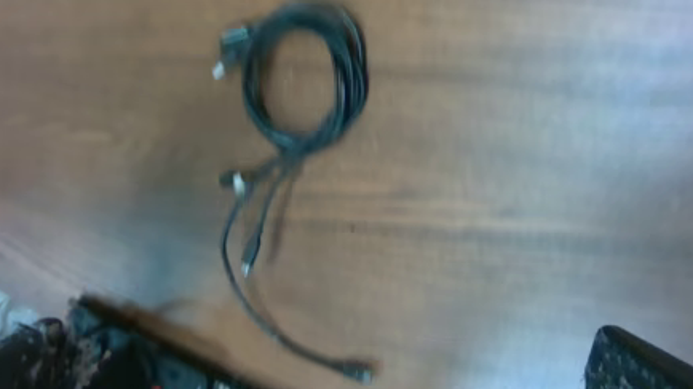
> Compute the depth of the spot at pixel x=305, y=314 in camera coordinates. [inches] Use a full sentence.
The distance between the lens and the spot at pixel x=305, y=314 is 17.6 in.
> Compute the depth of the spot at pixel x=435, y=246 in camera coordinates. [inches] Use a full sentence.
The distance between the lens and the spot at pixel x=435, y=246 is 14.8 in.
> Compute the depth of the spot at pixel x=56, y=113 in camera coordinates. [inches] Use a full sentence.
The distance between the lens and the spot at pixel x=56, y=113 is 24.9 in.
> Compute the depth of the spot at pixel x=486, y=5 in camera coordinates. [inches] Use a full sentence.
The distance between the lens and the spot at pixel x=486, y=5 is 13.2 in.
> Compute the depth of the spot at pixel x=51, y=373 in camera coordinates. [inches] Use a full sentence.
The distance between the lens and the spot at pixel x=51, y=373 is 3.4 in.
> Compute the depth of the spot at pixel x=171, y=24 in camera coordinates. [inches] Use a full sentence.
The distance between the lens and the spot at pixel x=171, y=24 is 19.7 in.
